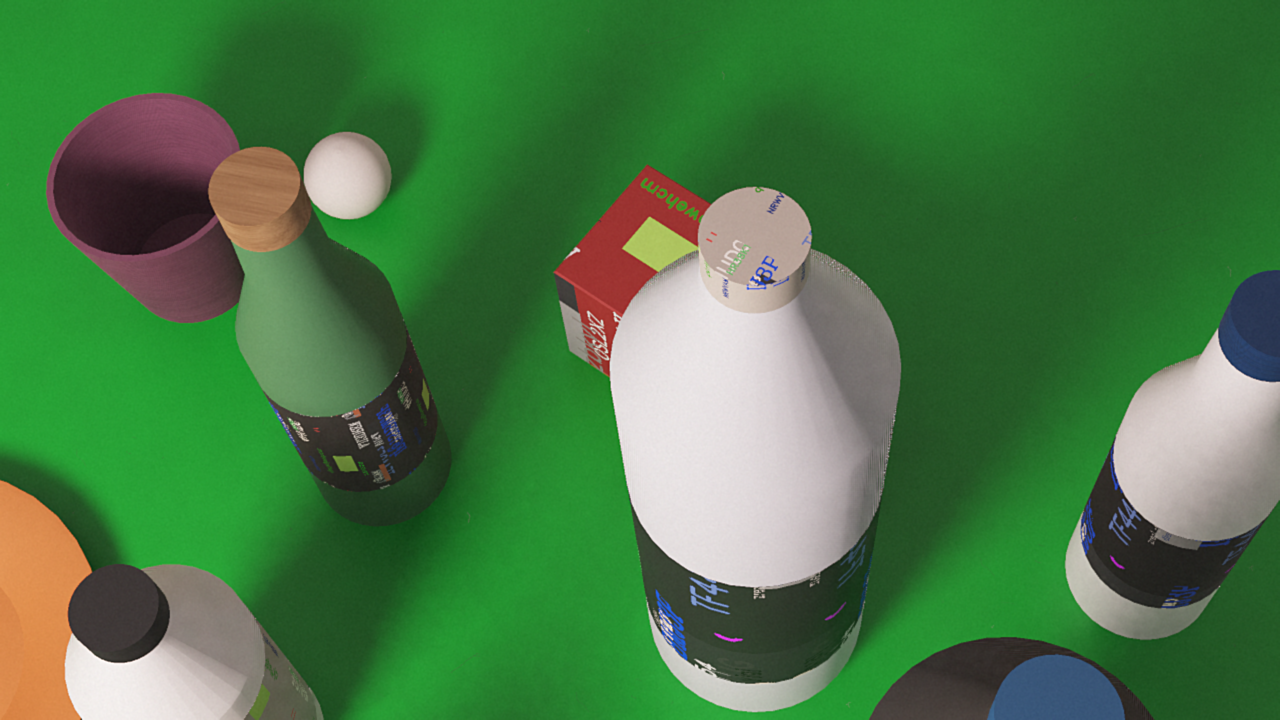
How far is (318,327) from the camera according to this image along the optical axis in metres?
0.65

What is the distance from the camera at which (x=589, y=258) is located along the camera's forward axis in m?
0.76

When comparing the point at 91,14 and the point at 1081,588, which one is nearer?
the point at 1081,588

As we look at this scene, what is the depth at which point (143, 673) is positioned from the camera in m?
0.61

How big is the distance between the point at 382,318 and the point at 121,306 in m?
0.23

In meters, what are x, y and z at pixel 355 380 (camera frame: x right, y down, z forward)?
(-0.104, 0.007, 0.672)

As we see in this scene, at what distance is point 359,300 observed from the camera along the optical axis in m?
0.66

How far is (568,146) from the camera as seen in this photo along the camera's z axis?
2.859ft

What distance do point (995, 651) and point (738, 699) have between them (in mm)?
249

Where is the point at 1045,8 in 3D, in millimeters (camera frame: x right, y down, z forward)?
(196, -170, 891)

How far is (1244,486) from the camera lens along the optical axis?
2.025 ft

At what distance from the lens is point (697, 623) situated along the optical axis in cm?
66.2

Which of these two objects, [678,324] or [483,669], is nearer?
[678,324]

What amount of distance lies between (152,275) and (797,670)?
12.49 inches

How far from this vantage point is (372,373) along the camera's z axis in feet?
2.22

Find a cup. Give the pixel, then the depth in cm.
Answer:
(150,203), 84.7 cm

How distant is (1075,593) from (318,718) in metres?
0.31

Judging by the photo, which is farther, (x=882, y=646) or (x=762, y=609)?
(x=882, y=646)
